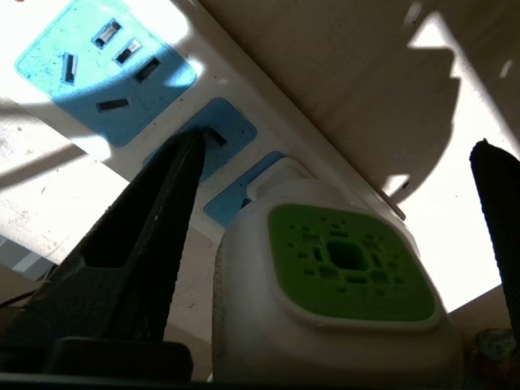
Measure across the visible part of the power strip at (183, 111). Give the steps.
Real span ≈ 5.4 cm
Edges: (118, 172), (245, 54)
Span in pixels = sqrt((245 - 118)^2 + (172 - 54)^2) = 173 px
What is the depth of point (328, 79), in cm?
15.4
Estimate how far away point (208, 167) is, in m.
0.133
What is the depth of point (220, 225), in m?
0.147
